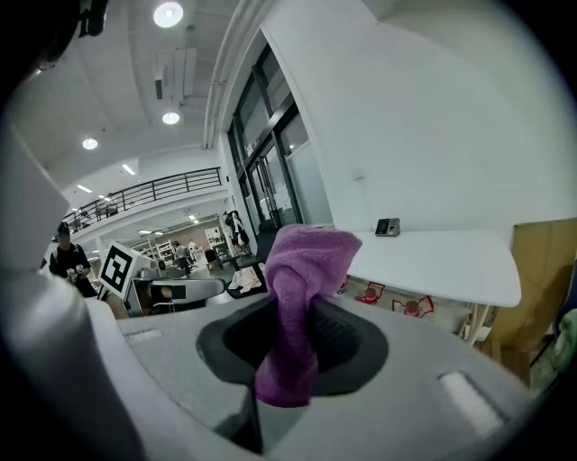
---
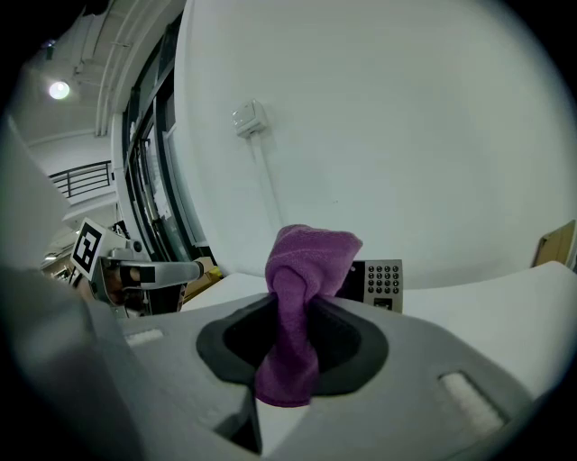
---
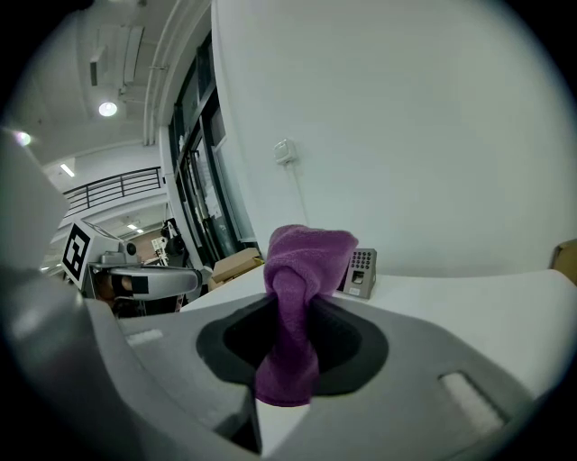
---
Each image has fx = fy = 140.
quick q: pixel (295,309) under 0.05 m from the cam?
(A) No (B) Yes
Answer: (A) No
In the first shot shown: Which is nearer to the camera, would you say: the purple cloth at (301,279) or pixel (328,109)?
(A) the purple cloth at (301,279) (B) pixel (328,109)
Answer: (A) the purple cloth at (301,279)
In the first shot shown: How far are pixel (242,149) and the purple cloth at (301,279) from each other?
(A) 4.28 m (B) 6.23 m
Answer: (A) 4.28 m
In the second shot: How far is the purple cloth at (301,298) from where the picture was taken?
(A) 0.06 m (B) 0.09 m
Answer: (B) 0.09 m
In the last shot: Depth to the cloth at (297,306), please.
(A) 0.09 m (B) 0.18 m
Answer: (A) 0.09 m
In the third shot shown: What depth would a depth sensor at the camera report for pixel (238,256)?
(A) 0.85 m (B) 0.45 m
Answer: (A) 0.85 m
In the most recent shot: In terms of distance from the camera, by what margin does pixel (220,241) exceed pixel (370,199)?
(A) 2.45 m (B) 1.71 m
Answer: (B) 1.71 m
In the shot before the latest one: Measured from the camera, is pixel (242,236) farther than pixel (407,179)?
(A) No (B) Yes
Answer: (B) Yes
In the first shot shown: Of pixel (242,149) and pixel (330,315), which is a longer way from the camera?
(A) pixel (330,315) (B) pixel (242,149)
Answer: (B) pixel (242,149)
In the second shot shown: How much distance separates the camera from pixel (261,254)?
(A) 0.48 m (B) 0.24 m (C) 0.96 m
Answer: (A) 0.48 m
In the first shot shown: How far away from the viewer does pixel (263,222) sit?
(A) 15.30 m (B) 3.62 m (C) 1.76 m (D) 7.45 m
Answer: (C) 1.76 m
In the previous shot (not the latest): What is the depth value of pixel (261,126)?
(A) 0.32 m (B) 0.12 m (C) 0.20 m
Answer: (A) 0.32 m
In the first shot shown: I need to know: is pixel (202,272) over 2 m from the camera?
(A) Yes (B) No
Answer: (A) Yes
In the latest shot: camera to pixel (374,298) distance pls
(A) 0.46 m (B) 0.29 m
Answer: (B) 0.29 m
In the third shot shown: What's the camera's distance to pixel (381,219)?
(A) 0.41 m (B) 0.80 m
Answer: (A) 0.41 m
